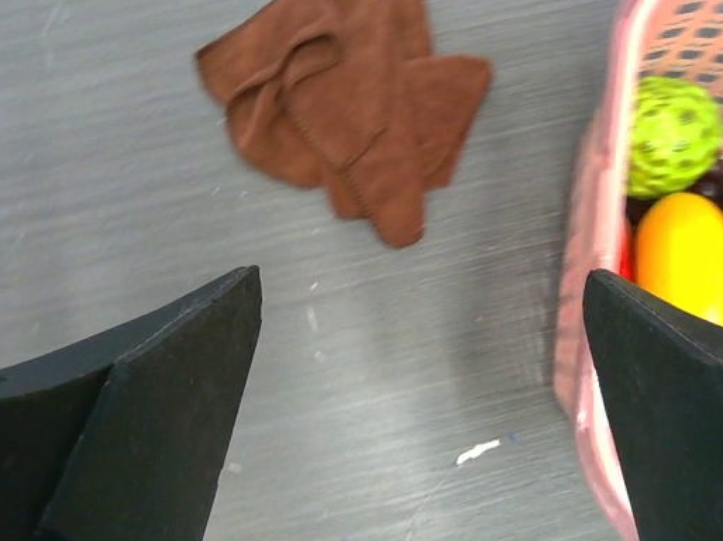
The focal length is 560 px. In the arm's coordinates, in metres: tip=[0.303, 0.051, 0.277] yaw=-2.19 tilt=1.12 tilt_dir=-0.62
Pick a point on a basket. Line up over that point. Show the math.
Basket: pixel (588, 235)
Where the gripper would land: (428, 327)
Error right in the image: about 0.082 m
Error up in the image: about 0.037 m
Image right, in the arm's axes = (cos(yaw), sin(yaw)) = (cos(-2.19), sin(-2.19)) = (-0.580, -0.814)
Image up, in the arm's axes = (-sin(yaw), cos(yaw)) = (0.814, -0.580)
Move = error right * image right + error up * image up = 0.082 * (-0.580, -0.814) + 0.037 * (0.814, -0.580) = (-0.017, -0.088) m
New position = tip + move = (0.303, 0.051) + (-0.017, -0.088) = (0.286, -0.037) m
Length of the move = sqrt((-0.017)^2 + (-0.088)^2) = 0.090 m
Lined up to begin with (within 0.02 m)? 0.090 >= 0.02, so no
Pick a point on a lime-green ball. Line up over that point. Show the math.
Lime-green ball: pixel (675, 135)
Where the gripper would land: (428, 327)
Error right in the image: about 0.146 m
Error up in the image: about 0.104 m
Image right, in the arm's axes = (cos(yaw), sin(yaw)) = (cos(-2.19), sin(-2.19)) = (-0.580, -0.814)
Image up, in the arm's axes = (-sin(yaw), cos(yaw)) = (0.814, -0.580)
Move = error right * image right + error up * image up = 0.146 * (-0.580, -0.814) + 0.104 * (0.814, -0.580) = (0.000, -0.179) m
New position = tip + move = (0.303, 0.051) + (0.000, -0.179) = (0.303, -0.128) m
Length of the move = sqrt(0.000^2 + (-0.179)^2) = 0.179 m
Lined up to begin with (within 0.02 m)? 0.179 >= 0.02, so no
